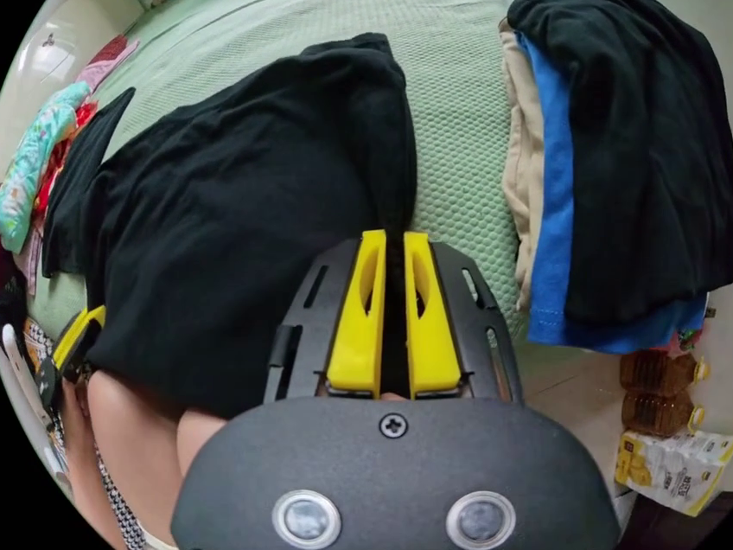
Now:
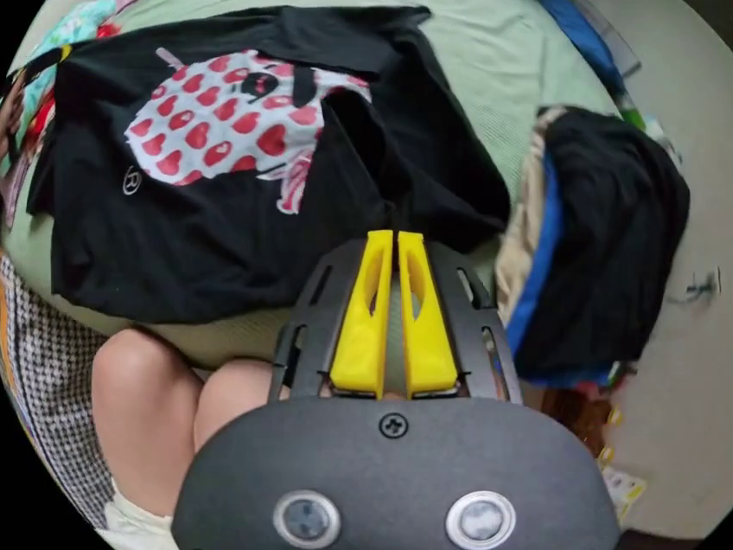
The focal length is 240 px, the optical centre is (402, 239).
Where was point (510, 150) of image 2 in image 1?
[483, 62]
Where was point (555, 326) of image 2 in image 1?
[614, 224]
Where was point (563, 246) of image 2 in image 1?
[576, 104]
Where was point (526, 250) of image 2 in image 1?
[534, 148]
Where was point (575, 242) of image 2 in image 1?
[589, 85]
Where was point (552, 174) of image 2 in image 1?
[532, 47]
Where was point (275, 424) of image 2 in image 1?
on the gripper
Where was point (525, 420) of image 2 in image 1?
on the gripper
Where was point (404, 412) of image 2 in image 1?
on the gripper
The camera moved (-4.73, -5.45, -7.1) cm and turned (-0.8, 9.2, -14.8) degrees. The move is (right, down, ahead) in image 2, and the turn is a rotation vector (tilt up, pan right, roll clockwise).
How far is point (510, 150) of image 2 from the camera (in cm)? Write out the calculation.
Same point in image 1: (483, 62)
Lens distortion: too large to triangulate
Depth ≈ 31.2 cm
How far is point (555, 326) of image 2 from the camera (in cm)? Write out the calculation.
Same point in image 1: (614, 224)
Lens distortion: too large to triangulate
Depth ≈ 15.9 cm
